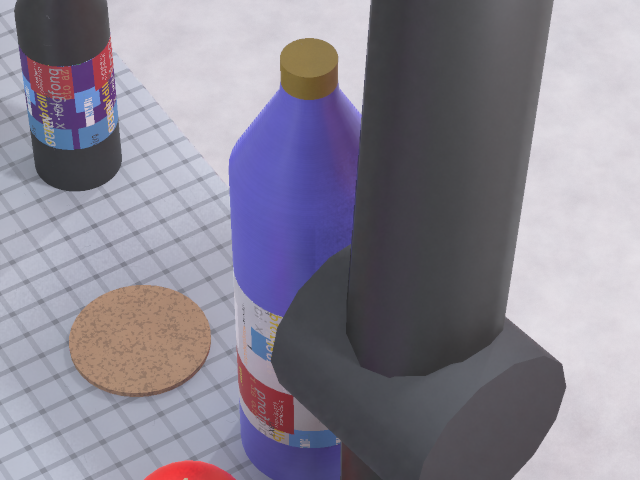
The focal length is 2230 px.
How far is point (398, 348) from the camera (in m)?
1.079
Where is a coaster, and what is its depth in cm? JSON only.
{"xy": [140, 340], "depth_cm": 141.7}
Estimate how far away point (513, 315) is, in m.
2.367
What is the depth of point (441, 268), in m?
1.035
